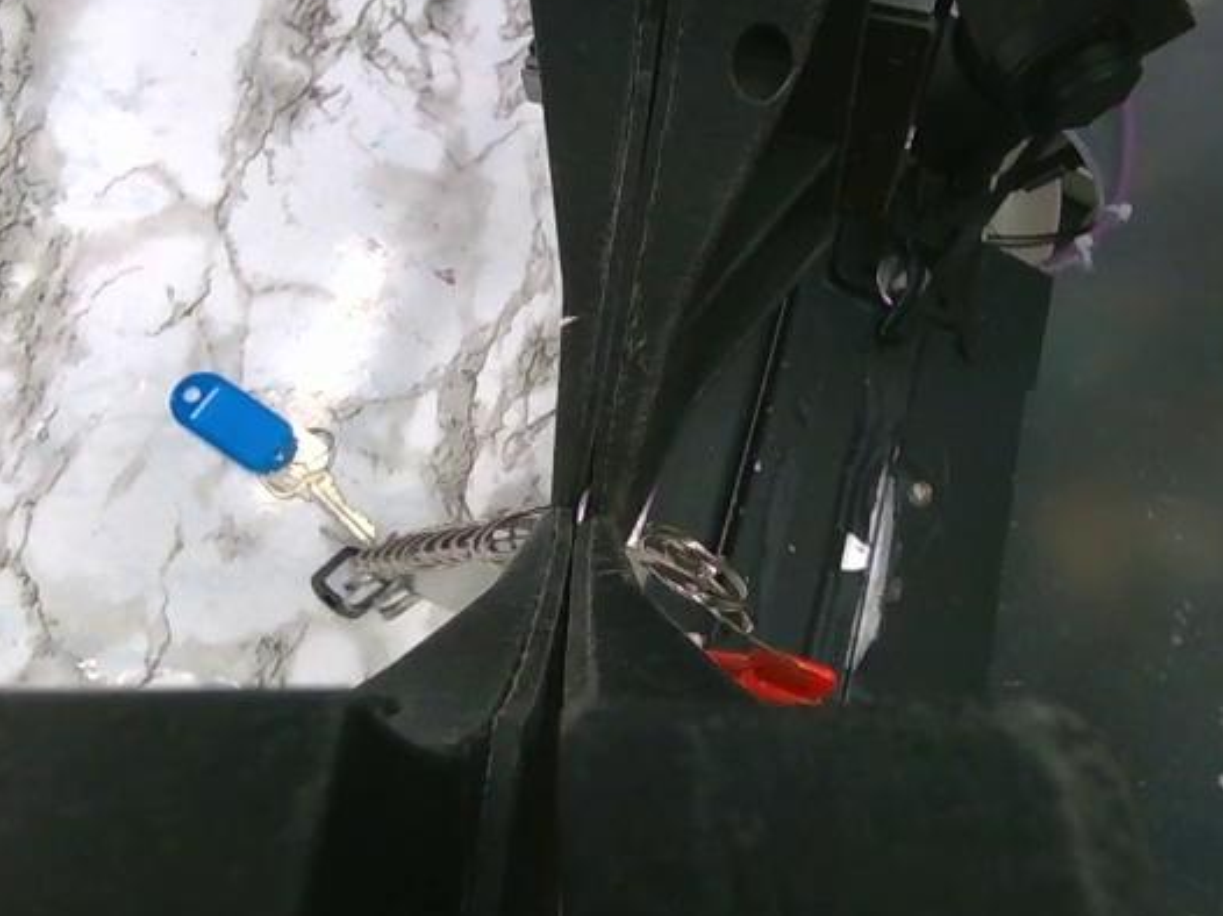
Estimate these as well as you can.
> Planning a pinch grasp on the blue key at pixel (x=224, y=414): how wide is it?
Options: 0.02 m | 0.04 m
0.02 m
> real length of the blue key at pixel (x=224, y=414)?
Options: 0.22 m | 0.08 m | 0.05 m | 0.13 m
0.05 m
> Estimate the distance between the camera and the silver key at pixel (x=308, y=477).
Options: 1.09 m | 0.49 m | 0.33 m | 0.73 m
0.33 m
